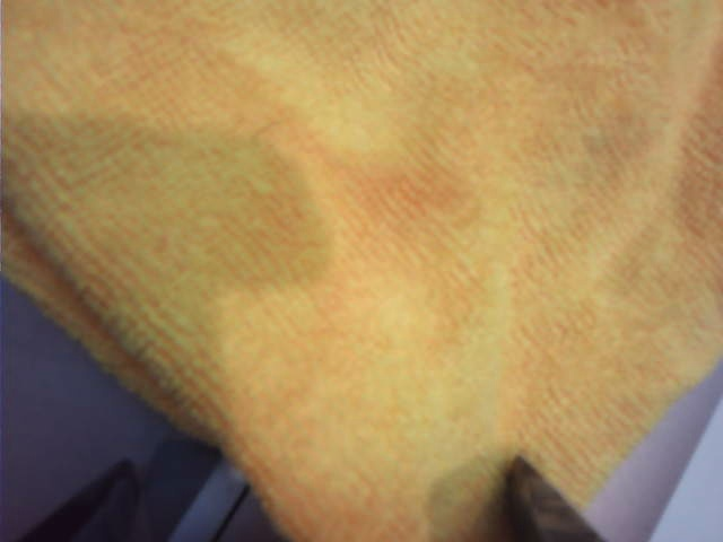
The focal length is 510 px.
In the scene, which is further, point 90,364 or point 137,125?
point 90,364

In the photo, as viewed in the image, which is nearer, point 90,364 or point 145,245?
point 145,245

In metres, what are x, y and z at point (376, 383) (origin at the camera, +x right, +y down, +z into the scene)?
(0.001, 0.019, 0.089)

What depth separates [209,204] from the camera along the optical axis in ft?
0.287

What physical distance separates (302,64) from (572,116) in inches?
2.17

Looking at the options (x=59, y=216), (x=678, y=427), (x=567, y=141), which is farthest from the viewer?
(x=678, y=427)

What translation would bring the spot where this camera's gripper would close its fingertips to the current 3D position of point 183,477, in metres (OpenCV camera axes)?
(-0.031, 0.007, 0.017)

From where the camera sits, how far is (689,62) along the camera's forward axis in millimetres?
106

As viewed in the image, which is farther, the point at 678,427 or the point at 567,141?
the point at 678,427

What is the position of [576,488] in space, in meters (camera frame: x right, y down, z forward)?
(0.040, 0.042, 0.101)

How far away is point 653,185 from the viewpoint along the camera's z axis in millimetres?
107

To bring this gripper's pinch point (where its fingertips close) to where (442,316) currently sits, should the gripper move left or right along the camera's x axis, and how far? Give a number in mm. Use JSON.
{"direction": "right", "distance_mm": 23}

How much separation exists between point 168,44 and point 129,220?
3.2 centimetres

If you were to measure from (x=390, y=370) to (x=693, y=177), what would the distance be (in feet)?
0.247

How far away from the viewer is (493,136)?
4.05 inches

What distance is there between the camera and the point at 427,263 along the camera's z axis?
0.097 metres

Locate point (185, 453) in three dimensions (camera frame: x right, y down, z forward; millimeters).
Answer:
(-40, 40, 112)

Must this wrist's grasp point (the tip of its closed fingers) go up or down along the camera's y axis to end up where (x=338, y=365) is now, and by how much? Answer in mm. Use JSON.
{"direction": "up", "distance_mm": 22}

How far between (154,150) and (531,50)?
7.5cm

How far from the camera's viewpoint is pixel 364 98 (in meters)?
0.100

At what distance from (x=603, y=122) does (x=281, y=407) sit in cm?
8.4

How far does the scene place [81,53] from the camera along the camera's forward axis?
8.5cm

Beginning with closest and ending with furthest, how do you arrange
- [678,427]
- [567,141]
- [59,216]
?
[59,216], [567,141], [678,427]

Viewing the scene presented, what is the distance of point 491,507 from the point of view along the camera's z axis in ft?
0.313

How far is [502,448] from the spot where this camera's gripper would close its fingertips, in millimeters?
34

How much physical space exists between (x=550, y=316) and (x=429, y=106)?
0.048 m

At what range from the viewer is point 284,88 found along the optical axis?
0.096 meters
